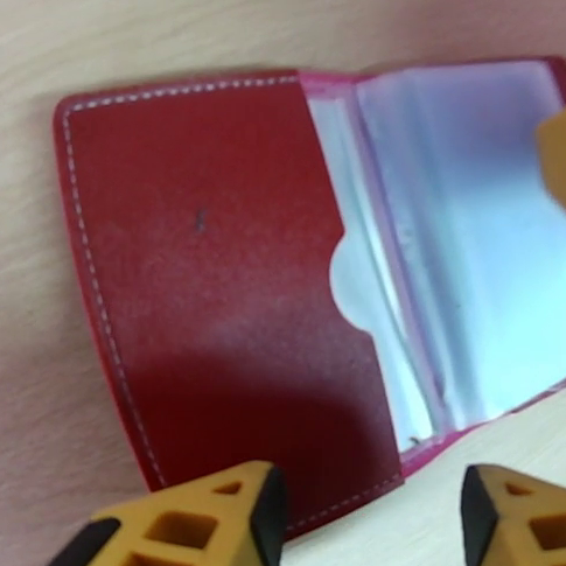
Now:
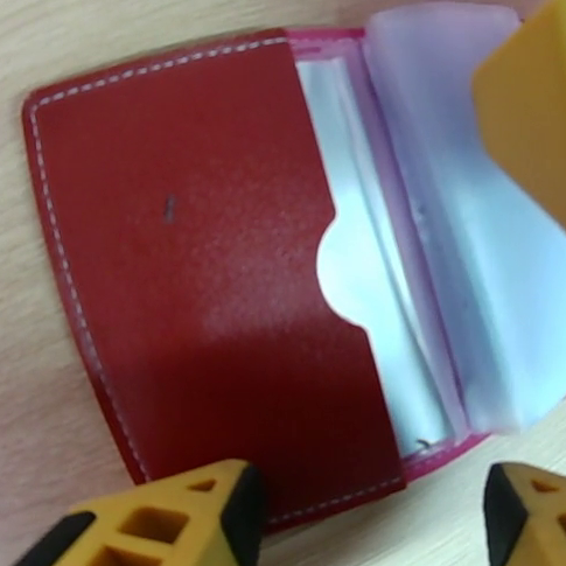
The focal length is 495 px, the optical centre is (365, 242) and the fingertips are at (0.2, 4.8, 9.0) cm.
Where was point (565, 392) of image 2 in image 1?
[533, 400]
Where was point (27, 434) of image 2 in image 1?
[52, 430]
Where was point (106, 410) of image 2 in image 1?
[123, 411]
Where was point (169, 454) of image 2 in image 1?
[184, 452]
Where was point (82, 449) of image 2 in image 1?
[101, 444]
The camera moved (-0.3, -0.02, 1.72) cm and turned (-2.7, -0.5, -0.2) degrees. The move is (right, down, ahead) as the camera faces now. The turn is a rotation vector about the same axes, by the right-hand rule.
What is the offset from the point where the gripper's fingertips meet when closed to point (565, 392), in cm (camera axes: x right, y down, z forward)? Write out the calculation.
In image 1: (533, 400)
Lens distortion: too large to triangulate
Estimated depth ≈ 10.6 cm
Right of the camera ≈ 4.8 cm
Down from the camera ≈ 3.6 cm
Offset = (right, down, depth) - fingertips = (4.8, 3.6, 10.6) - (0.2, 4.8, 9.0) = (4.6, -1.2, 1.6) cm
Between the fingers? no
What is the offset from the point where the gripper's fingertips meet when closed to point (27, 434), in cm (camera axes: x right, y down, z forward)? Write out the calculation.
In image 1: (52, 430)
Lens distortion: too large to triangulate
Estimated depth ≈ 8.0 cm
Right of the camera ≈ -7.3 cm
Down from the camera ≈ 4.2 cm
Offset = (right, down, depth) - fingertips = (-7.3, 4.2, 8.0) - (0.2, 4.8, 9.0) = (-7.5, -0.6, -1.0) cm
Between the fingers? no
